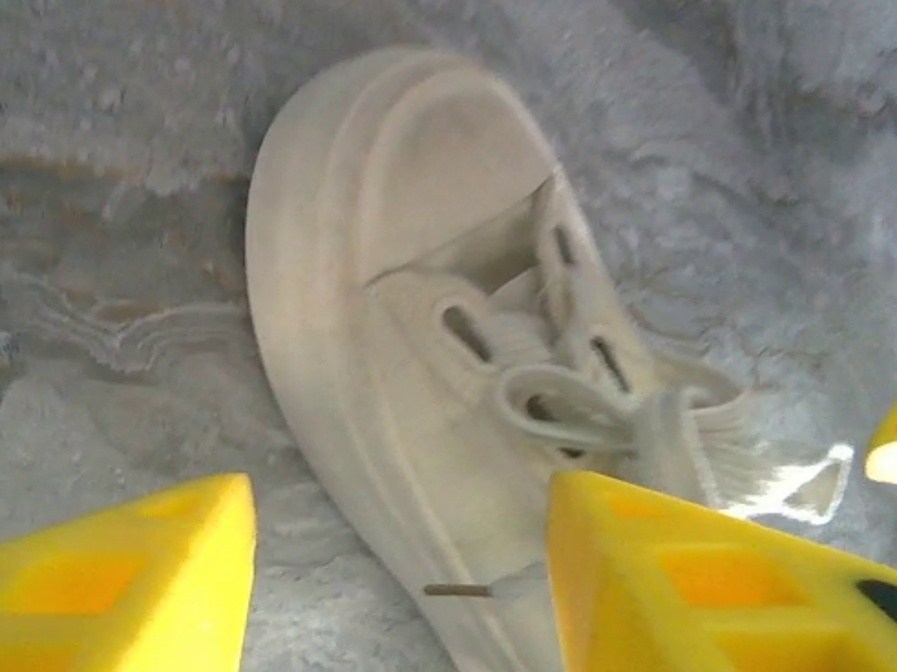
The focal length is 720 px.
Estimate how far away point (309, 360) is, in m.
0.180
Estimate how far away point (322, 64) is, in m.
0.222
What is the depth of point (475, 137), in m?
0.184
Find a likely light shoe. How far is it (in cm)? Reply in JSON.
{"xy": [455, 355], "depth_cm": 17.8}
